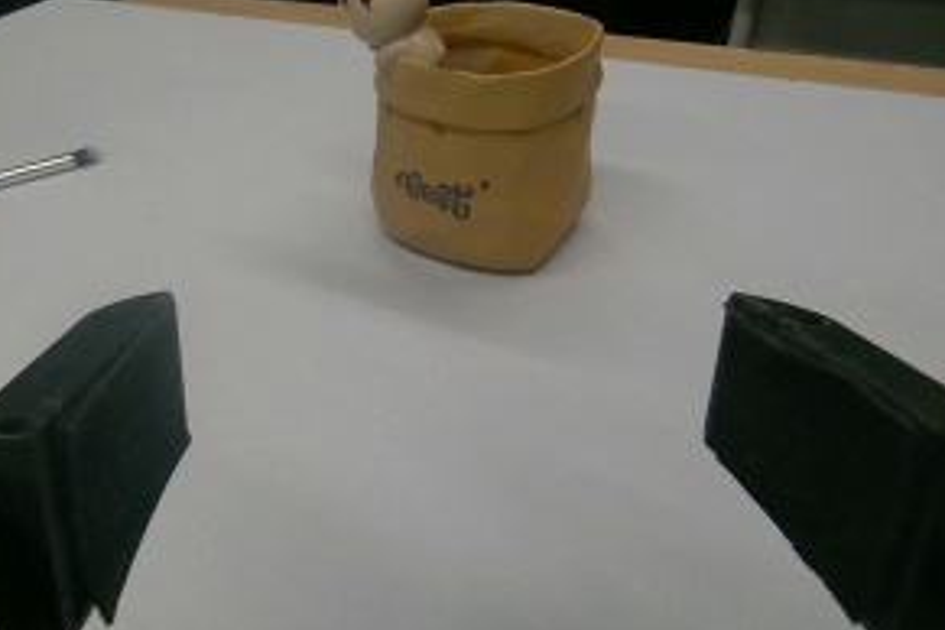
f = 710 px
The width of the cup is 3 in.
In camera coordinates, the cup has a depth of 9 in.
